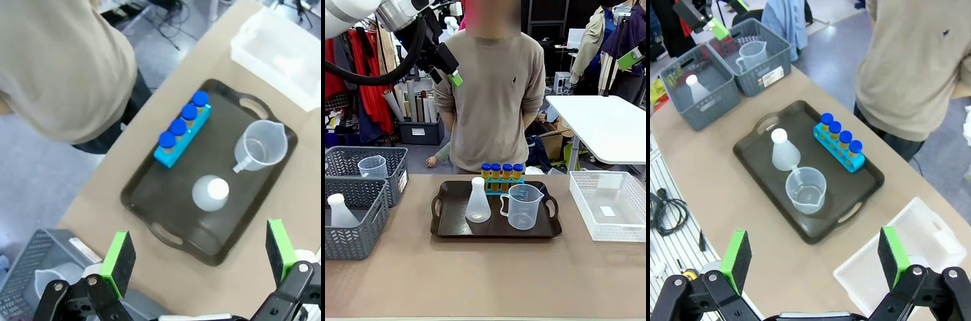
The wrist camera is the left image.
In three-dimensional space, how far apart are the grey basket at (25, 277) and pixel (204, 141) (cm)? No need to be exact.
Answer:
59 cm
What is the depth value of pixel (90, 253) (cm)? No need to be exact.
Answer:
54 cm
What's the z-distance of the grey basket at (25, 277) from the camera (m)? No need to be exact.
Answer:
0.52 m
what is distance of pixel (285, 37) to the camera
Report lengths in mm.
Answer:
615 mm
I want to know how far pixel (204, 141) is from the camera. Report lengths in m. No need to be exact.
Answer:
0.59 m
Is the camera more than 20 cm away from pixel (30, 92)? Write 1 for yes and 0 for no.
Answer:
1
